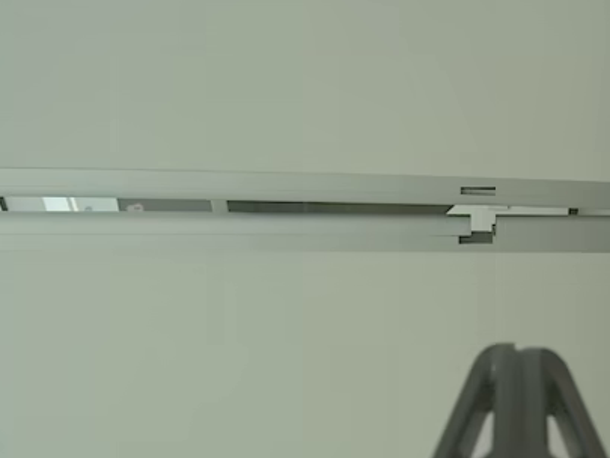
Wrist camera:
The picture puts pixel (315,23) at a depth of 0.661 metres.
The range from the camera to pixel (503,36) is 0.629 metres.
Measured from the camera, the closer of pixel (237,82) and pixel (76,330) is pixel (237,82).
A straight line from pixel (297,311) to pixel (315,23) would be 0.274 metres long.
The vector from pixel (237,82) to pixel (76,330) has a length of 0.312 metres.
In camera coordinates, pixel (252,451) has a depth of 0.840 metres.
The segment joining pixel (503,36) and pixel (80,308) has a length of 0.489 metres.
